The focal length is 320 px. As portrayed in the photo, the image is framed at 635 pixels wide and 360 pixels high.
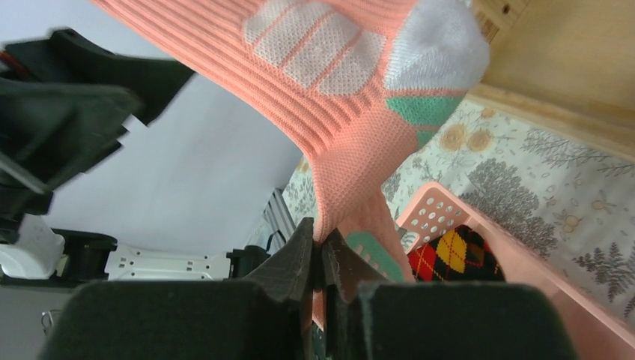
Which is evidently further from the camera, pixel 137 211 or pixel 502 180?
pixel 137 211

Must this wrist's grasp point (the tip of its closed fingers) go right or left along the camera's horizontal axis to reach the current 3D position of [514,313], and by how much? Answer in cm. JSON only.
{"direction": "right", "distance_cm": 2.0}

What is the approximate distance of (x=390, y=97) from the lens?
120mm

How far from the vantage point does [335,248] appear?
0.101 metres

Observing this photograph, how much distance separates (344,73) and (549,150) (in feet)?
1.011

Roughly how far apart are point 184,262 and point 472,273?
1.454 feet

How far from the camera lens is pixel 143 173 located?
2.488ft

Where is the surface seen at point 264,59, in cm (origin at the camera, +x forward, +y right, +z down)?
(12.3, -2.1, -4.7)

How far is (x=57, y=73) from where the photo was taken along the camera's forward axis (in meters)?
0.256

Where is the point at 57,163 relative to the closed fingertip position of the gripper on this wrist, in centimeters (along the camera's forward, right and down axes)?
(5.2, -16.5, -3.1)

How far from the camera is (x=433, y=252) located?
35.1 centimetres

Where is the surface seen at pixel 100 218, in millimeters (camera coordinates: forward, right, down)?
(780, -535, 85)

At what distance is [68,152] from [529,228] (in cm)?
39.5

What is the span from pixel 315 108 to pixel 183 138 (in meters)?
0.706

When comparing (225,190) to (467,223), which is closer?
(467,223)

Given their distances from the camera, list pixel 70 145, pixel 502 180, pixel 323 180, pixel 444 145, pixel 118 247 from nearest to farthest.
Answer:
pixel 323 180 → pixel 70 145 → pixel 502 180 → pixel 444 145 → pixel 118 247

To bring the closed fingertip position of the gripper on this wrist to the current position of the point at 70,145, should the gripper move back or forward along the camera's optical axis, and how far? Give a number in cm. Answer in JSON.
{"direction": "forward", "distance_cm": 4.9}

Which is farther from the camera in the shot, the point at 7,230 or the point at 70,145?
the point at 7,230

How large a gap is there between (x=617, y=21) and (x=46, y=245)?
0.702m

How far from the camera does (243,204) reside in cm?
88.9

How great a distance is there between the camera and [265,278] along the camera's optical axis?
7.7 cm

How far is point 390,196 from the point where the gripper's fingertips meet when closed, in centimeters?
37.2

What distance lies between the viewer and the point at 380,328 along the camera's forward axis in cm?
3.0

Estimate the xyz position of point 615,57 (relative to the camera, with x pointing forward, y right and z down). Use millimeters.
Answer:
(300, 276, -118)

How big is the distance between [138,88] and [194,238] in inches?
27.11

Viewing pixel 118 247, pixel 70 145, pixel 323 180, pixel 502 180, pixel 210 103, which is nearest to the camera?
pixel 323 180

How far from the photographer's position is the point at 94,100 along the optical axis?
0.186m
